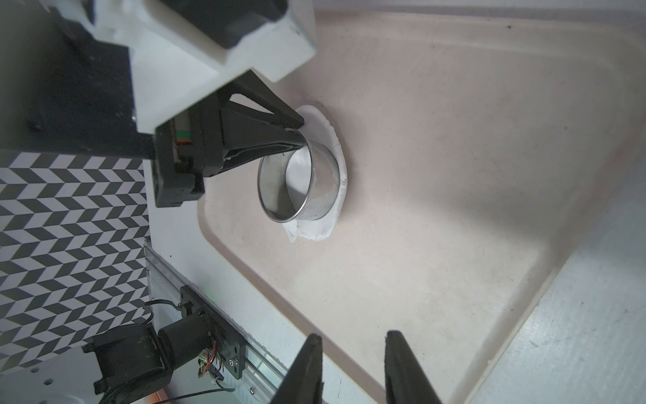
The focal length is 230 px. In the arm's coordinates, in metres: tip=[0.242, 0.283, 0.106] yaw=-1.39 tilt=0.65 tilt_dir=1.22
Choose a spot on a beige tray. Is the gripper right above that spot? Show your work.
Beige tray: at (454, 174)
Going straight down, the gripper lands at: (407, 264)
Gap right in the image ≈ 0.028 m
Gap up in the image ≈ 0.063 m
Image right, in the arm's axes = (cos(yaw), sin(yaw)) = (cos(-1.39), sin(-1.39)) = (0.180, -0.984)
Image up, in the arm's axes = (-sin(yaw), cos(yaw)) = (0.984, 0.180)
Move = gap right × image right + gap up × image up = 0.028 × (0.180, -0.984) + 0.063 × (0.984, 0.180) = (0.067, -0.016) m
Target = tip + move = (0.242, 0.283) + (0.067, -0.016) = (0.309, 0.267) m
Distance to move = √(0.067² + (-0.016)²) = 0.069 m
Lined up (within 0.02 m)? 0.069 ≥ 0.02, so no
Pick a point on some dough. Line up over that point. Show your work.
Dough: at (314, 230)
Going straight down, the gripper lands at: (407, 264)
Gap right in the image ≈ -0.079 m
Gap up in the image ≈ 0.016 m
Image right, in the arm's axes = (cos(yaw), sin(yaw)) = (cos(-1.39), sin(-1.39)) = (0.180, -0.984)
Image up, in the arm's axes = (-sin(yaw), cos(yaw)) = (0.984, 0.180)
Move = gap right × image right + gap up × image up = -0.079 × (0.180, -0.984) + 0.016 × (0.984, 0.180) = (0.002, 0.081) m
Target = tip + move = (0.242, 0.283) + (0.002, 0.081) = (0.244, 0.364) m
Distance to move = √(0.002² + 0.081²) = 0.081 m
Lined up to begin with (within 0.02 m)? 0.081 ≥ 0.02, so no
